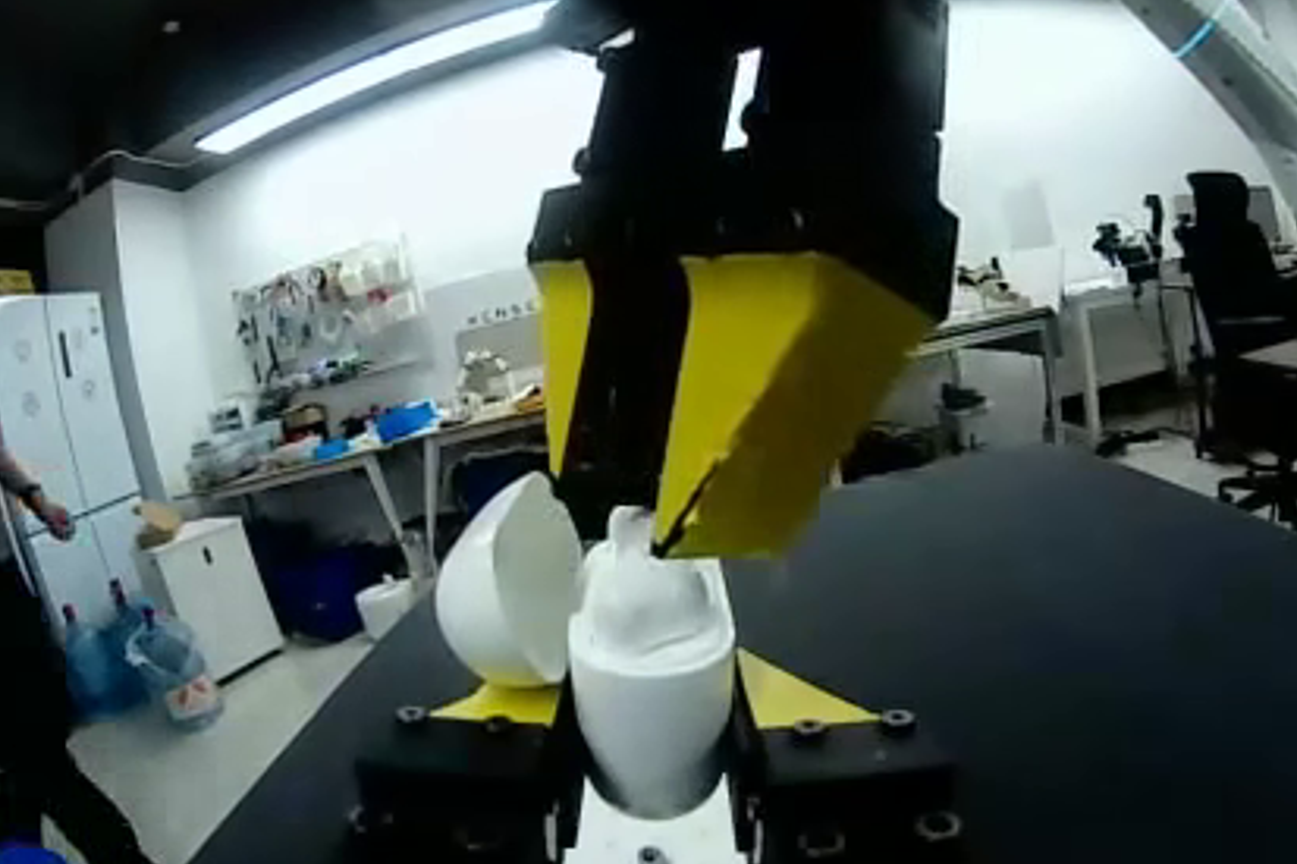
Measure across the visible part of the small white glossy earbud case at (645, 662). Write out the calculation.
Physical size ≈ 2.2 cm
Edges: (569, 662), (733, 662)
Apparent size = 733 − 569 = 164 px
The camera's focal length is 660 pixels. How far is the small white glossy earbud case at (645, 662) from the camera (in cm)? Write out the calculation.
Depth = focal length × physical size ÷ apparent size = 660 × 2.2 ÷ 164 = 8.9 cm
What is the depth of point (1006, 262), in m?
2.427
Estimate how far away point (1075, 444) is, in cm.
273.4
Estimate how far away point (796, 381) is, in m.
0.067
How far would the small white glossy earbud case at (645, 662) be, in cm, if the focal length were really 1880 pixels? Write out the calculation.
Depth = focal length × physical size ÷ apparent size = 1880 × 2.2 ÷ 164 = 25.2 cm
